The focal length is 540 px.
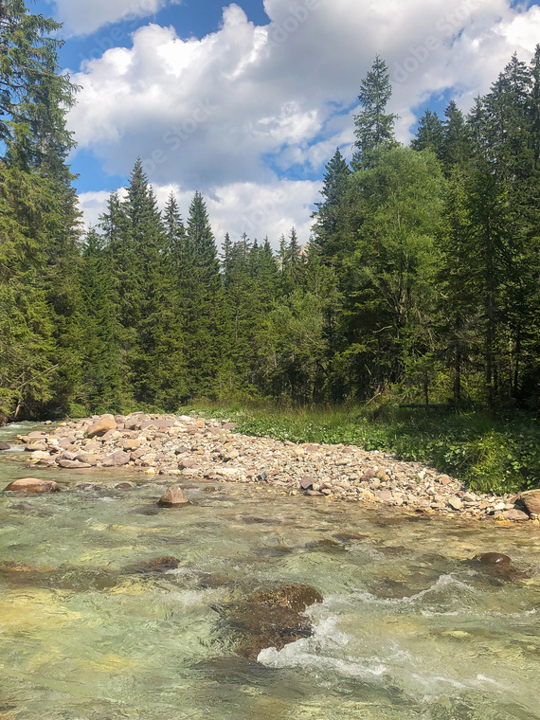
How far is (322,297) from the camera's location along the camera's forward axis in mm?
28613

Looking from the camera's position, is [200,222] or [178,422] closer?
[178,422]

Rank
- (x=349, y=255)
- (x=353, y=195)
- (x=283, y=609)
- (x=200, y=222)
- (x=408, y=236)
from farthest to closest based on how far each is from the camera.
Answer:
1. (x=200, y=222)
2. (x=353, y=195)
3. (x=349, y=255)
4. (x=408, y=236)
5. (x=283, y=609)

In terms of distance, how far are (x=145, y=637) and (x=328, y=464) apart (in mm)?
8705

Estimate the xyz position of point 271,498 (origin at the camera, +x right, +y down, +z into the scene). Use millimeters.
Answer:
(18, 2663, 10521)

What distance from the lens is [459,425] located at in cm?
1317

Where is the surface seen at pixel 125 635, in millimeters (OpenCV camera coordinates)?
(-1201, 2277, 4510)

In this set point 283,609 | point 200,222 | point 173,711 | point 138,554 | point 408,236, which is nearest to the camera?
point 173,711

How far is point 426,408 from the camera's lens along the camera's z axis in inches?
625

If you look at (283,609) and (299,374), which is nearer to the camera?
(283,609)

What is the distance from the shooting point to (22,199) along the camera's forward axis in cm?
2031

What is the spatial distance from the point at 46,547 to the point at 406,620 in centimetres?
436

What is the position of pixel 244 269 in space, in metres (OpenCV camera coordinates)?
(-3.04, -10.83, 64.46)

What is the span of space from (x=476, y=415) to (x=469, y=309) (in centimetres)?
270

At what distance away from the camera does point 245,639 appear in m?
4.50

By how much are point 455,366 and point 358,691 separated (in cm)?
1268

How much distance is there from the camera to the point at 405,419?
15790 mm

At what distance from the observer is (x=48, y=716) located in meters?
3.28

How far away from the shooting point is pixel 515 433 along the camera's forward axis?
37.2 ft

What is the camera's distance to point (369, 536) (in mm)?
7865

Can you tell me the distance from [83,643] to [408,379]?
661 inches

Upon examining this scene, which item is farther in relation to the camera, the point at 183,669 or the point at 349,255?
the point at 349,255

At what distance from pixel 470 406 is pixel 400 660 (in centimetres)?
1142
